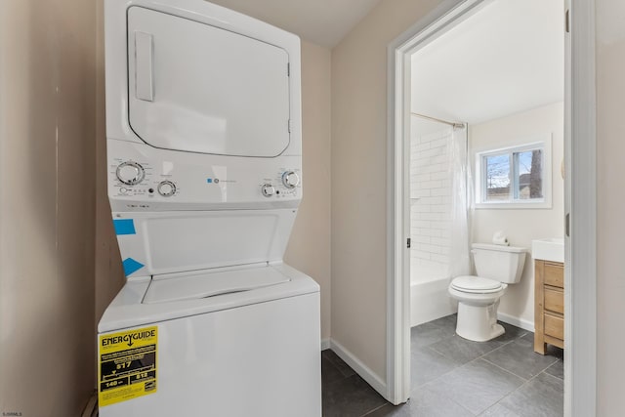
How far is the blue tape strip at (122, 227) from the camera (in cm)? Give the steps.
Edge pixels: (114, 227), (134, 227)
True size ≈ 7.2 cm
Size in the image = 134 - 114 = 20 px
Focal length ≈ 250 px
Depth = focal length × true size / size in the image = 250 × 7.2 / 20 = 90.0 cm
